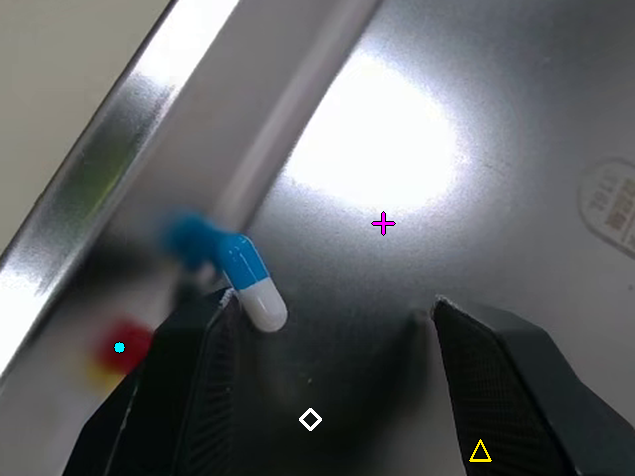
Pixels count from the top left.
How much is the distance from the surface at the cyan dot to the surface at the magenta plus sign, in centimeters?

~5.8 cm

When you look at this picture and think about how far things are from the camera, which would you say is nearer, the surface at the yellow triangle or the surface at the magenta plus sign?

The surface at the yellow triangle

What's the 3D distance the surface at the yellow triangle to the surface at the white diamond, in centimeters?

~3.2 cm

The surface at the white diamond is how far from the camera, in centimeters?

~10.1 cm

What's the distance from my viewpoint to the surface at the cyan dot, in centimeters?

~9.7 cm

